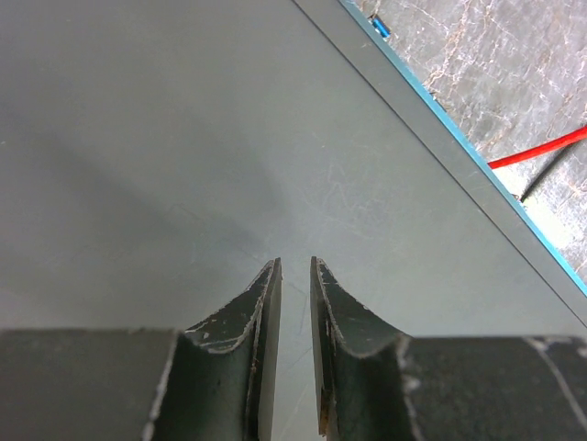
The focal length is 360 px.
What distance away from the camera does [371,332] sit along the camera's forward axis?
0.256 ft

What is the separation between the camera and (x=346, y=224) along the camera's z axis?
0.189 meters

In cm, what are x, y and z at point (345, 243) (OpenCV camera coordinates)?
(2.5, 1.2, 19.2)

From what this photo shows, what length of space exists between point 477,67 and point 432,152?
11.2 centimetres

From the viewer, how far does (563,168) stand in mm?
302

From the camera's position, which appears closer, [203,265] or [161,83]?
[161,83]

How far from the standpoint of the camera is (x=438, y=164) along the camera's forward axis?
0.636ft

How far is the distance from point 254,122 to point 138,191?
60 millimetres

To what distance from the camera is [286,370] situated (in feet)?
0.657

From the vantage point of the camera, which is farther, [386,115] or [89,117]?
[386,115]

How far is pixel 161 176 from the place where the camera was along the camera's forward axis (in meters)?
0.156

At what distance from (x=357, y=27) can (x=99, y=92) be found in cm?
11.6

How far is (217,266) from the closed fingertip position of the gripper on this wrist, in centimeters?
4.3

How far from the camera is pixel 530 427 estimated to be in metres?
0.028

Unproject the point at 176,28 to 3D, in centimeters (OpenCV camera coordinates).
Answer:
(-5.0, -7.9, 14.5)

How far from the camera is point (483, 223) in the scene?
0.214 m

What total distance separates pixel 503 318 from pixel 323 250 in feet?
0.479

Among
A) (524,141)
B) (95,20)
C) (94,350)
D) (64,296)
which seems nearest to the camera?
(94,350)

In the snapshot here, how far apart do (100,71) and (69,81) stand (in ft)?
0.041

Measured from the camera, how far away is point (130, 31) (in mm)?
141

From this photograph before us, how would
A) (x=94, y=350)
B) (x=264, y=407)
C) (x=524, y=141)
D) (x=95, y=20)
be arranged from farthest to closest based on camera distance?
(x=524, y=141), (x=95, y=20), (x=264, y=407), (x=94, y=350)

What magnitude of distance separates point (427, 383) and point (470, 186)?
0.196 metres

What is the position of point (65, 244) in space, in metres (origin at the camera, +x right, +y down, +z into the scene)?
(-0.102, 0.010, 0.156)

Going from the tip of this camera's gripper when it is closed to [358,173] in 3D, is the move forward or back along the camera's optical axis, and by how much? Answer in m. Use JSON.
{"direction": "forward", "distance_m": 0.033}

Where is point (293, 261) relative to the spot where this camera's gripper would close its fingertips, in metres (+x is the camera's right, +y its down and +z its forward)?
(-0.001, 0.001, 0.035)

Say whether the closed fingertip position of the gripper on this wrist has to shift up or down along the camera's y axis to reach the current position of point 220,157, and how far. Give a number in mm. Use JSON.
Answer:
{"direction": "up", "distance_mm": 48}

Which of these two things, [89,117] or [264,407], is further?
[89,117]
